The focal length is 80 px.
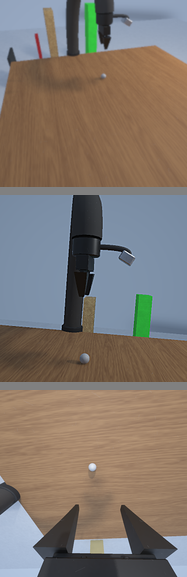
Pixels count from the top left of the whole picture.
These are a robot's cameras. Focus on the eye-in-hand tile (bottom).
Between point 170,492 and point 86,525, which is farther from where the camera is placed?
point 86,525

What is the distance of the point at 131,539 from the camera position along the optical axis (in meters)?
0.088

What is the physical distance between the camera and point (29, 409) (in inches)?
7.99

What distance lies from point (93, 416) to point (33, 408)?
0.154 m

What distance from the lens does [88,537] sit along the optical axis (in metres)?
0.500

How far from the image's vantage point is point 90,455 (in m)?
0.257

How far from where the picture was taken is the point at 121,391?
186mm

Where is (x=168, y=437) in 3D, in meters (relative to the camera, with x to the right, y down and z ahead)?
(0.218, -0.135, 0.230)

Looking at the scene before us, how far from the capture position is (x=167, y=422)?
214mm

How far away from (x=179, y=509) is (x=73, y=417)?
572 mm

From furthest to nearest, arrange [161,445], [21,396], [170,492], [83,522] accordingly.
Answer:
[83,522] → [170,492] → [161,445] → [21,396]

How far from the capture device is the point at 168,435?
0.749ft

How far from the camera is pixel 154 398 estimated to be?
19.1 cm

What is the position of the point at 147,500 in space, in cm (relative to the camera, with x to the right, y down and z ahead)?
(23.7, 7.8, 35.0)

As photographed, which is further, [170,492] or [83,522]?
[83,522]

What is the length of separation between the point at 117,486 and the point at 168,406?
9.99 inches

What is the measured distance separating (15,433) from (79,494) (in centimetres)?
27.6
